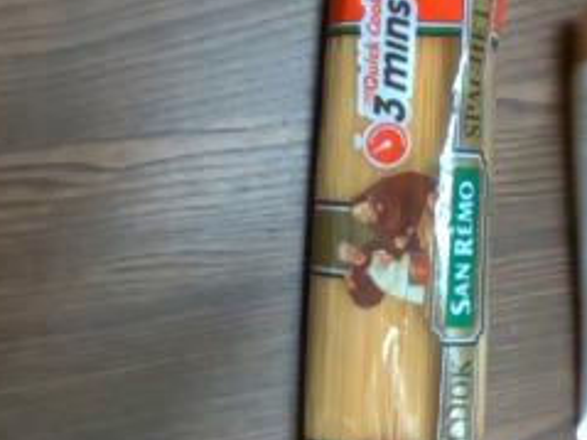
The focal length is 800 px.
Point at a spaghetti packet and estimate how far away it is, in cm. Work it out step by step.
Location: (396, 310)
Endpoints: (313, 235), (484, 249)
Apparent size = sqrt((484 - 313)^2 + (249 - 235)^2) = 172 px
Actual size ≈ 7.3 cm
Depth = focal length * actual size / apparent size = 800 * 7.3 / 172 = 34.0 cm
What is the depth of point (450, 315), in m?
0.33
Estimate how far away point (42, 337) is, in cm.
33.8
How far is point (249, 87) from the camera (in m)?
0.36
